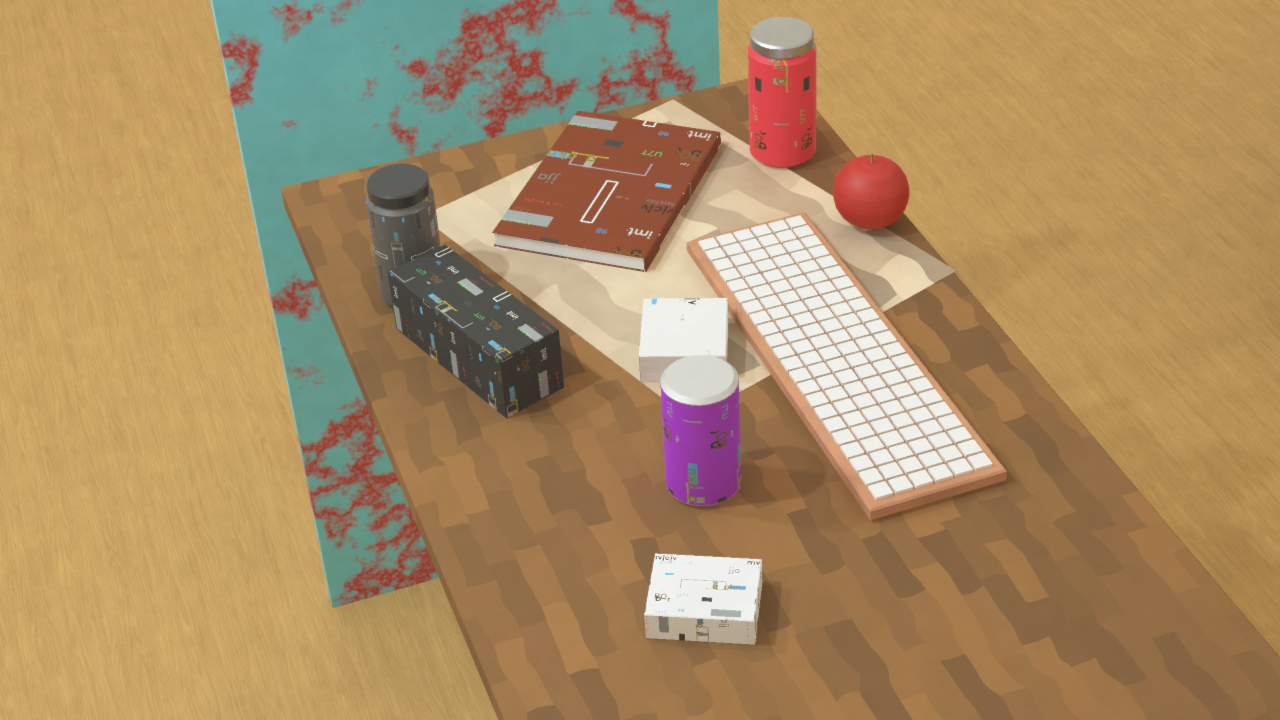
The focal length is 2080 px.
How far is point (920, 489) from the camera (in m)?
1.782
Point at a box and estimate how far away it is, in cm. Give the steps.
Pixel: (704, 599)
Edge pixels: (648, 595), (759, 602)
Span in pixels = √((759 − 648)² + (602 − 595)²) = 111 px
True span ≈ 9.0 cm
Distance from the camera = focal length × true span ÷ span in pixels = 2080 × 9.0 ÷ 111 = 168.6 cm
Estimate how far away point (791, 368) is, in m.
1.915
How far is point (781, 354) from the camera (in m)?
1.932
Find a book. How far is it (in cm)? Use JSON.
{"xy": [608, 191], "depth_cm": 215.8}
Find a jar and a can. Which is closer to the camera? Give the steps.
Jar: at (782, 92), depth ≈ 214.4 cm
Can: at (701, 430), depth ≈ 174.1 cm
Comparison: 174.1 < 214.4
Closer to the camera: can
